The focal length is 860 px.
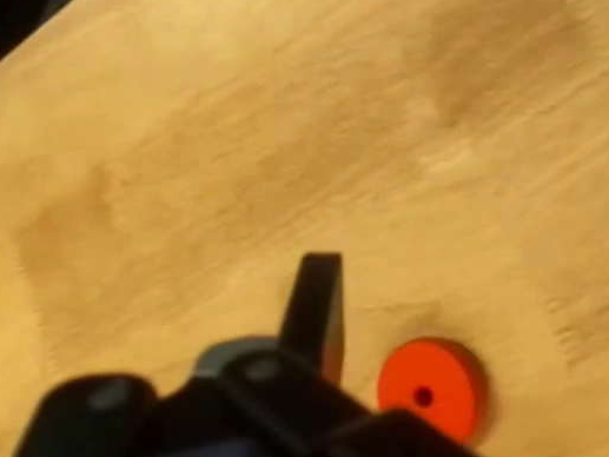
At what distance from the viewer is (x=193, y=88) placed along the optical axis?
35.0 centimetres

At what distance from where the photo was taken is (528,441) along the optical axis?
0.272m

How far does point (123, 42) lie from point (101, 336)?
124 mm

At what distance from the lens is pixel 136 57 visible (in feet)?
1.208

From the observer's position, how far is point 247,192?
1.100 feet

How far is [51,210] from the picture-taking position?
398 mm

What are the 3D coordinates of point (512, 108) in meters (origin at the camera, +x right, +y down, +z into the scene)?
(0.067, -0.039, 0.273)

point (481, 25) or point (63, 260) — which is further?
point (63, 260)

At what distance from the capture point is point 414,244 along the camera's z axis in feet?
0.966

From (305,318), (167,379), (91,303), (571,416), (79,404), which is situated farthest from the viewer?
(91,303)

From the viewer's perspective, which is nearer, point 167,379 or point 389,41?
point 389,41

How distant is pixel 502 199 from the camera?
0.275 m

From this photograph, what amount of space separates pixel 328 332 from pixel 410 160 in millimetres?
172

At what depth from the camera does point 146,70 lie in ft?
1.196

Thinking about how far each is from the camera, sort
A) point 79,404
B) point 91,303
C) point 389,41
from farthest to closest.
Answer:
point 91,303 → point 389,41 → point 79,404

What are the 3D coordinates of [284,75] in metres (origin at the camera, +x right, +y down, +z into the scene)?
(-0.007, -0.057, 0.325)

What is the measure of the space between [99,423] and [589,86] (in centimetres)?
20.0

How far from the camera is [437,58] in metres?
0.288

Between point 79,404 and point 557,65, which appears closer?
point 79,404

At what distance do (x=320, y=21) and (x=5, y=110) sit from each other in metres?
0.175

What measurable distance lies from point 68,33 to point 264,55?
4.28 inches

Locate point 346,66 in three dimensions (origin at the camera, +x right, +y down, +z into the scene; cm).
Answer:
(1.5, -5.8, 30.9)

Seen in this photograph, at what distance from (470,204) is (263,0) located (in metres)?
0.116
